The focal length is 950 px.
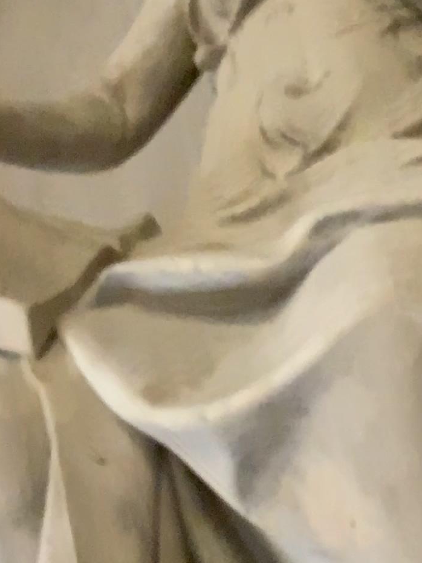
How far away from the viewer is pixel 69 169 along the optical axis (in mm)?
2173

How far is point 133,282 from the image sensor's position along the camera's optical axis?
148 cm

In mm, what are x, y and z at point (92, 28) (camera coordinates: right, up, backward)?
(-378, 810, -3081)

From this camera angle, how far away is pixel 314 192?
149 cm

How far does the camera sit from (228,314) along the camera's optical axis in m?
1.37

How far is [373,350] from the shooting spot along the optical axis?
1.03 meters

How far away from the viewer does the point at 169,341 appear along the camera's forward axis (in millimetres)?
1326

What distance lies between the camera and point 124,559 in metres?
1.21

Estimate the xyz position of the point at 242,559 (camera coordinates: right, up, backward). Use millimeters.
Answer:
(41, -362, -1247)

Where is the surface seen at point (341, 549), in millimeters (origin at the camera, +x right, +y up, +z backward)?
(150, -308, -1087)

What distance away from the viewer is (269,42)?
6.58 ft

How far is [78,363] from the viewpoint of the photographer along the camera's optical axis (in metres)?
1.32

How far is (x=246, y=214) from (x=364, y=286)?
0.57m
